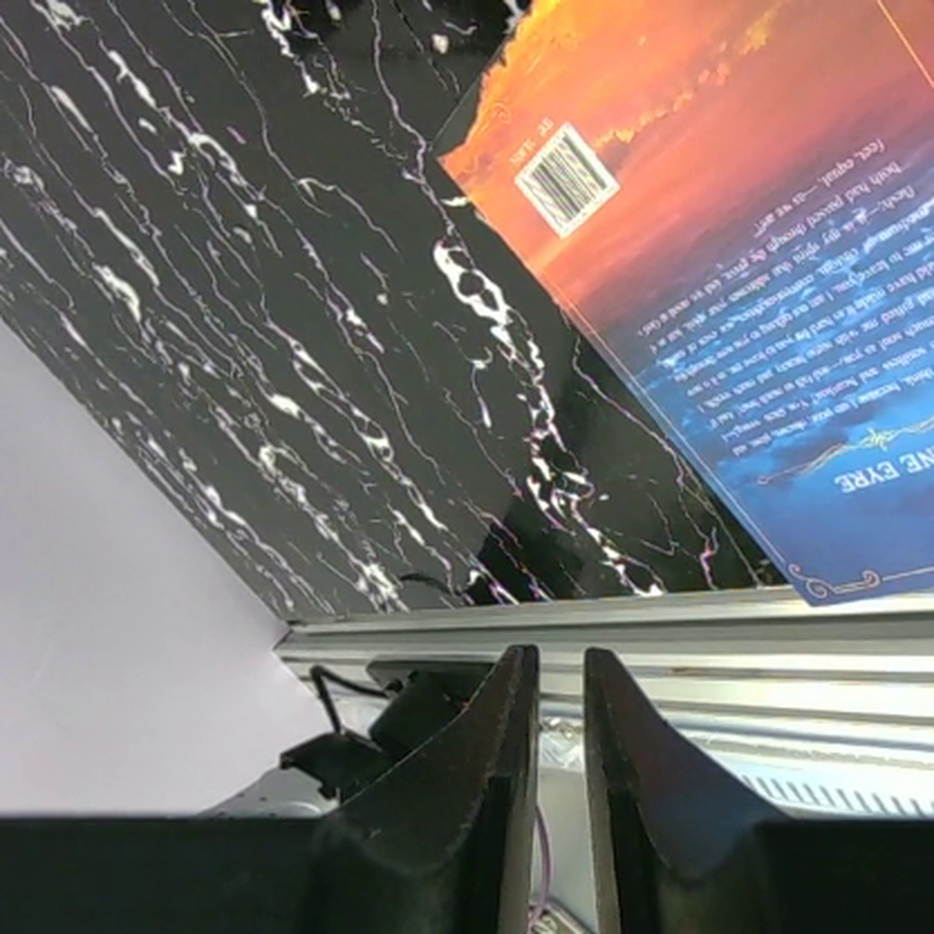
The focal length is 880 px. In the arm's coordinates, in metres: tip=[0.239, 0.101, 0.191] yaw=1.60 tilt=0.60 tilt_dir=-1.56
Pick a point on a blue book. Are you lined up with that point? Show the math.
Blue book: at (820, 222)
Where the gripper would land if lowered straight down: (869, 280)
Error right in the picture ~ -0.016 m
Error up in the picture ~ 0.011 m
Picture right, in the arm's axes = (cos(yaw), sin(yaw)) = (cos(1.60), sin(1.60)) = (-0.029, 1.000)
Picture up, in the arm's axes = (-sin(yaw), cos(yaw)) = (-1.000, -0.029)
Move = error right * picture right + error up * picture up = -0.016 * (-0.029, 1.000) + 0.011 * (-1.000, -0.029) = (-0.011, -0.016) m
New position = tip + move = (0.239, 0.101) + (-0.011, -0.016) = (0.228, 0.085) m
Distance to move = sqrt((-0.011)**2 + (-0.016)**2) = 0.019 m
Lined up (within 0.02 m)? 0.019 < 0.02, so yes
